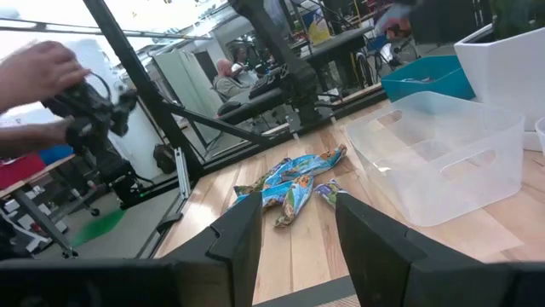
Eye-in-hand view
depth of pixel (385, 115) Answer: 43.2 centimetres
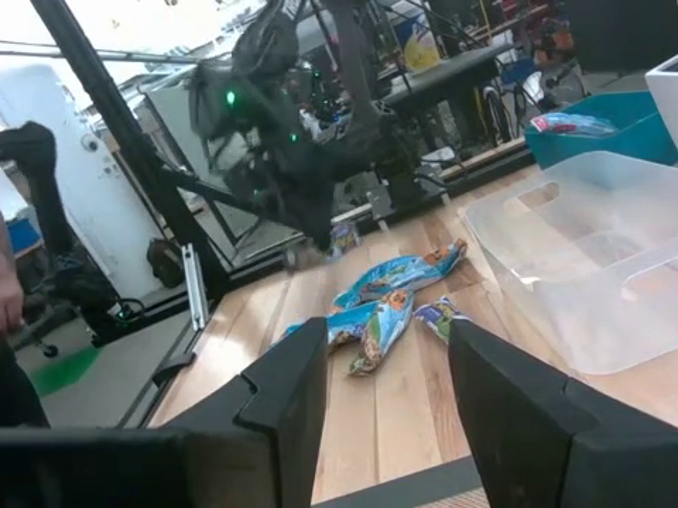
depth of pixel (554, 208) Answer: 45.1 centimetres
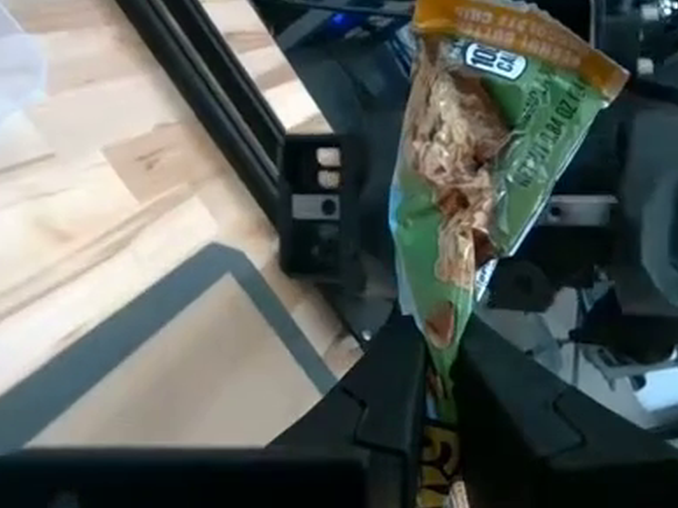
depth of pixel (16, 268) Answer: 32.3 centimetres
